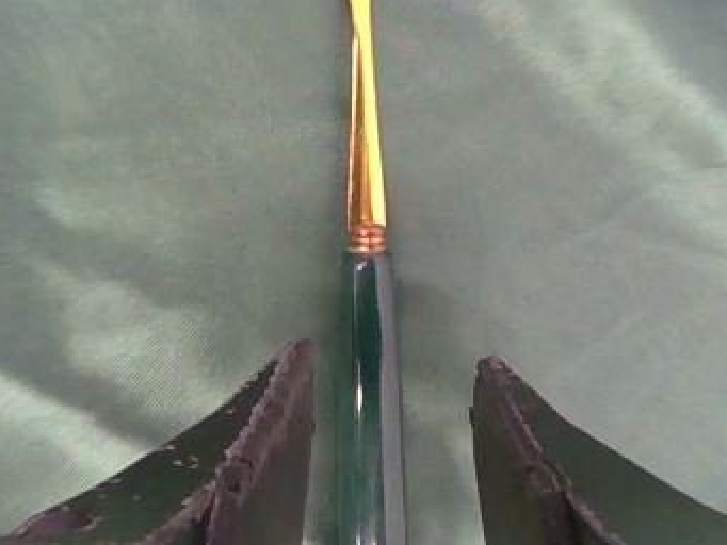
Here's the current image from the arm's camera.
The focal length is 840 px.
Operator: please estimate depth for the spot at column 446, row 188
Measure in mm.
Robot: Looks like 174 mm.
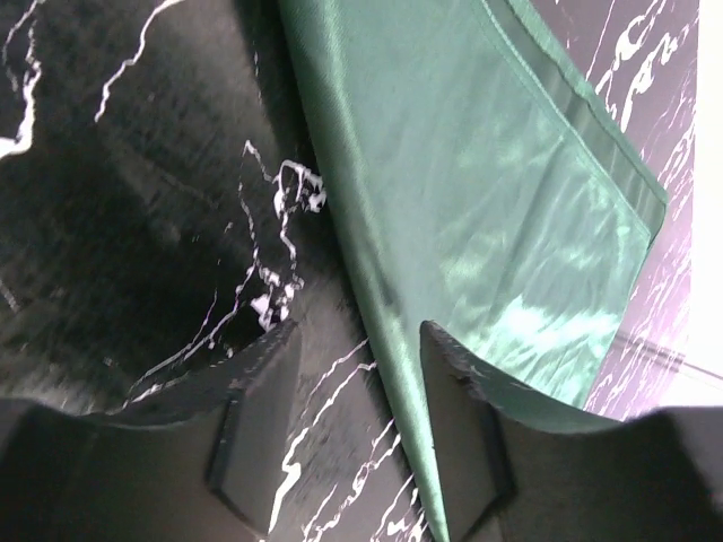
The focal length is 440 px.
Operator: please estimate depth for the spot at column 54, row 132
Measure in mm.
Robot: Looks like 91 mm.
